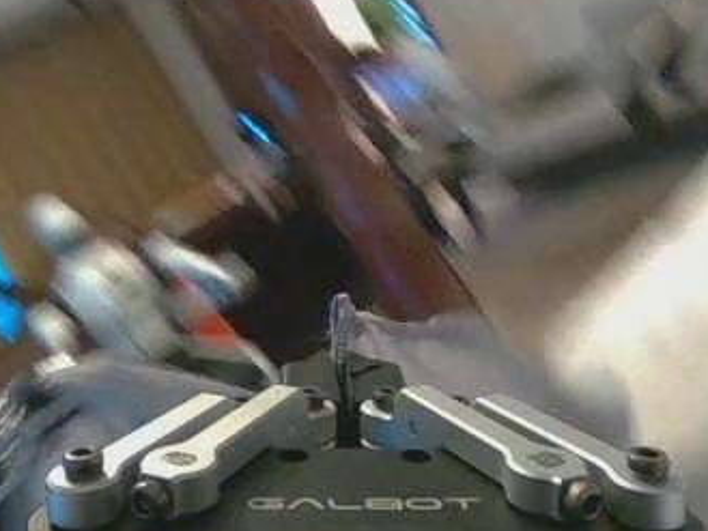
Find the depth of the surface at [20, 474].
Its depth is about 0.437 m.
the depth at the surface at [16, 443]?
It's 0.442 m away.
does the surface at [3, 484] sit closer to the lens than the surface at [89, 332] does
Answer yes or no.
Yes.
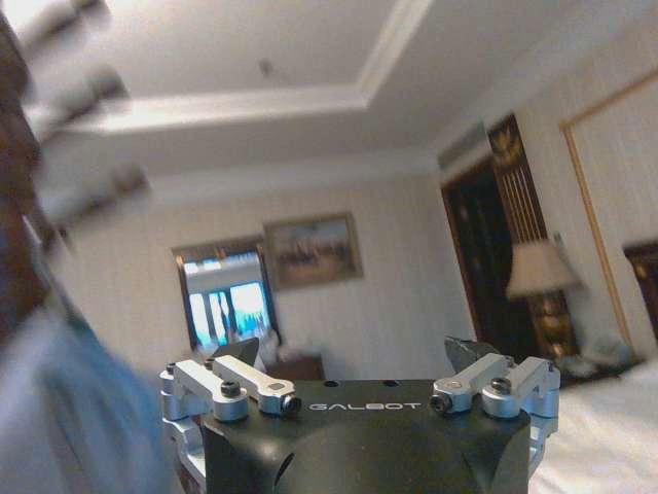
Find the depth of the surface at [129, 36].
Its depth is about 1.922 m.
the depth at the surface at [207, 306]?
It's 3.306 m away.
does the surface at [427, 133] sit closer to the lens than the surface at [507, 38] does
Answer yes or no.
No.
